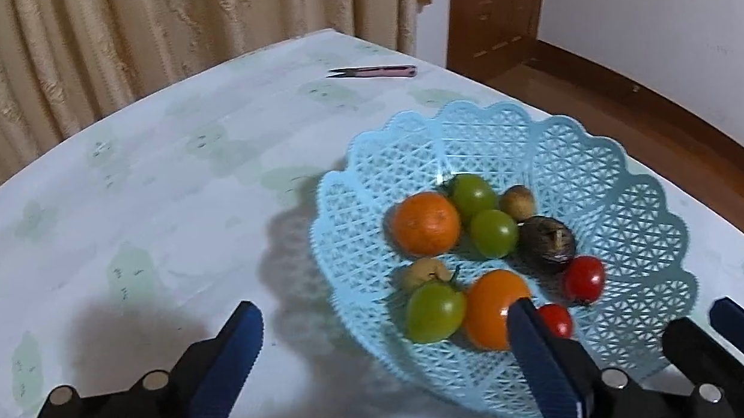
Which side of the photo, bottom or top, should a crop start from so that the dark wrinkled fruit seen at [546, 243] disappears before the green tomato seen at [436, 308]? top
Which half of the picture (left or right) would you mask so that the part of the light blue lattice basket seen at [580, 181] disappears? right
Imagine wiping the image blank with a sideways stroke beginning at the left border. Does the light blue lattice basket seen at [580, 181] vanish ahead of the centre point? no
